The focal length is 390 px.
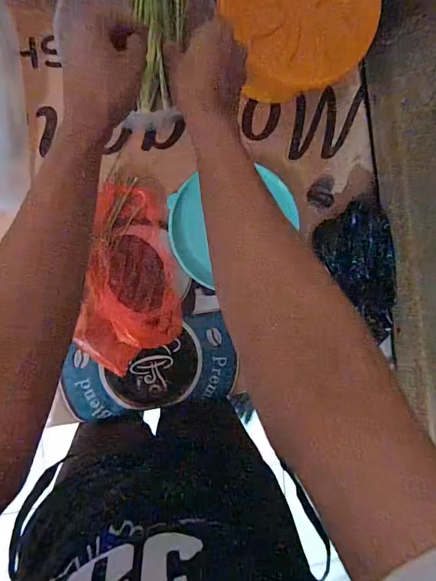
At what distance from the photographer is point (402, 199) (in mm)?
547

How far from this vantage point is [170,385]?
1.882ft

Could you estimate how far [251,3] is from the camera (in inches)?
16.59

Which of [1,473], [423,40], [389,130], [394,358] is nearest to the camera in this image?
[1,473]

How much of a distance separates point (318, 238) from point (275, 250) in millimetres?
315

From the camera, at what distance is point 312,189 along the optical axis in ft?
1.901

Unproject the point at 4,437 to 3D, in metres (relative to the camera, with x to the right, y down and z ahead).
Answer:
(-0.132, 0.090, 0.242)

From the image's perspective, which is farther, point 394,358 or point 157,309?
point 394,358

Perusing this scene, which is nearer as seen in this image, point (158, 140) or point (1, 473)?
point (1, 473)

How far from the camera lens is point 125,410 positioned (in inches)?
22.44

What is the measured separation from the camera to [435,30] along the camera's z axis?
45.3 cm

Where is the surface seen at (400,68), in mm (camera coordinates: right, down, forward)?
(246, -300, 506)

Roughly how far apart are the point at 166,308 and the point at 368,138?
1.294 ft

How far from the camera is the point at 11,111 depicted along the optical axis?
50.4 cm

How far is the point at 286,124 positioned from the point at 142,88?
218 mm

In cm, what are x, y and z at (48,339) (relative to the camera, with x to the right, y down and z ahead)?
(-12.3, 3.5, 28.0)

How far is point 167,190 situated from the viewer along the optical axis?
53.3cm

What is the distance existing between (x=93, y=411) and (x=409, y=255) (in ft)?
1.647

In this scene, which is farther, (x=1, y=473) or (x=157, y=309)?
(x=157, y=309)

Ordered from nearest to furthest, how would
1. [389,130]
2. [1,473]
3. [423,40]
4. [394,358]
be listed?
1. [1,473]
2. [423,40]
3. [389,130]
4. [394,358]

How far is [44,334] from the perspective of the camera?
278mm

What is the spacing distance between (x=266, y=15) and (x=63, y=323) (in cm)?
41.2

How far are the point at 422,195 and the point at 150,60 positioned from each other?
0.394 metres
